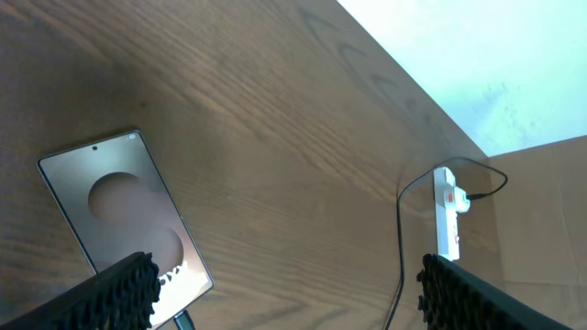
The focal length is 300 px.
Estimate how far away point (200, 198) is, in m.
0.304
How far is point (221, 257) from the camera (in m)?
0.307
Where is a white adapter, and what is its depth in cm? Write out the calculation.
Location: (451, 201)
Edge pixels: (450, 172), (456, 259)
Apparent size = √((456 - 450)² + (259 - 172)²) = 87 px
Real size ≈ 19.5 cm
Distance = focal length × real size / apparent size = 300 × 19.5 / 87 = 67.2 cm
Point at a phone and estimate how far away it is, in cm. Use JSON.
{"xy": [103, 178], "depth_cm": 24.1}
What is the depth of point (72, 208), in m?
0.227
